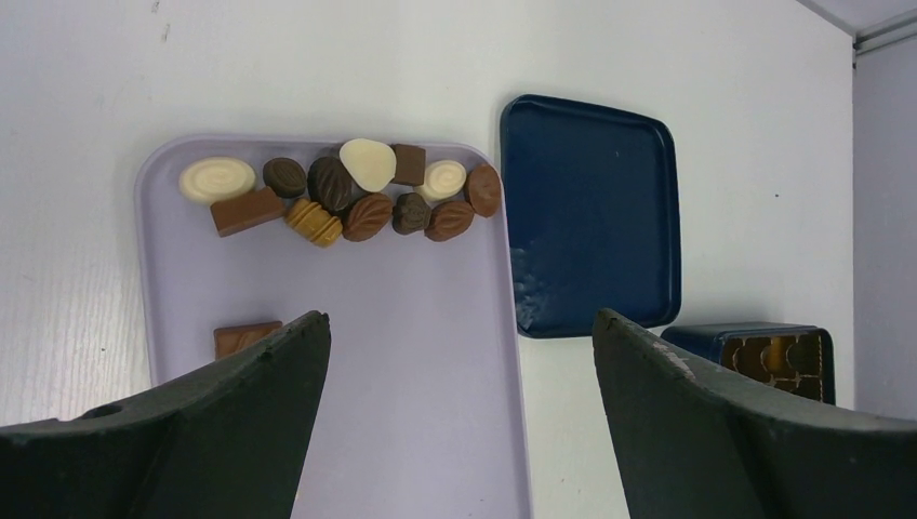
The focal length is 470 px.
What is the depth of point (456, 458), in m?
0.32
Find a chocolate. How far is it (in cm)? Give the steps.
Pixel: (240, 213)
Edges: (214, 221), (280, 199)
Size in the image = √((280 − 214)² + (221 − 199)²) = 70 px
Physical size ≈ 3.5 cm
Depth = focal length × physical size / size in the image = 470 × 3.5 / 70 = 23.5 cm
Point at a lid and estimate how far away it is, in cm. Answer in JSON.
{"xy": [590, 184], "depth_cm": 39.1}
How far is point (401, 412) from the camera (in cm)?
30.3
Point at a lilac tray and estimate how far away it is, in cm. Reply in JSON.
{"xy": [415, 456], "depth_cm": 30.6}
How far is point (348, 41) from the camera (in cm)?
29.9
